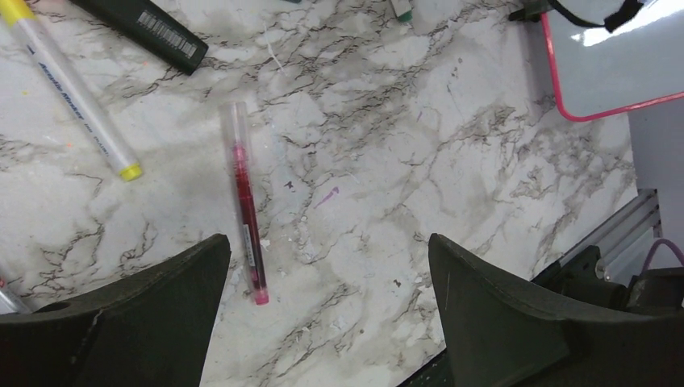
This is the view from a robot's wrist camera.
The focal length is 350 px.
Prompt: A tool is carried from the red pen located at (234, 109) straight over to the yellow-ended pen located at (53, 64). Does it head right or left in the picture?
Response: Left.

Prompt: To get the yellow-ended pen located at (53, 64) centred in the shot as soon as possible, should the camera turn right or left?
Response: Left.

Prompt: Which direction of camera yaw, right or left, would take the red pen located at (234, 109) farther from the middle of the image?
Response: Right.

